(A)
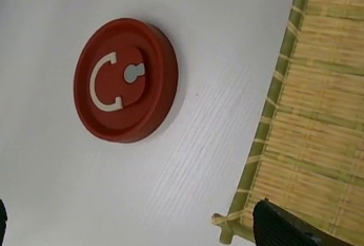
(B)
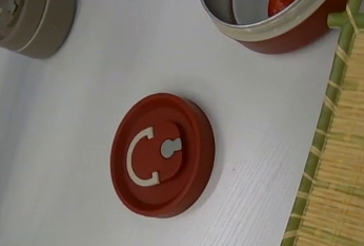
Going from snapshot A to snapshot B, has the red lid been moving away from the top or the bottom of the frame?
The top
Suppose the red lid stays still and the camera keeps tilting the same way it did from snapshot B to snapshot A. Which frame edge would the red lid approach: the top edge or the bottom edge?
The top edge
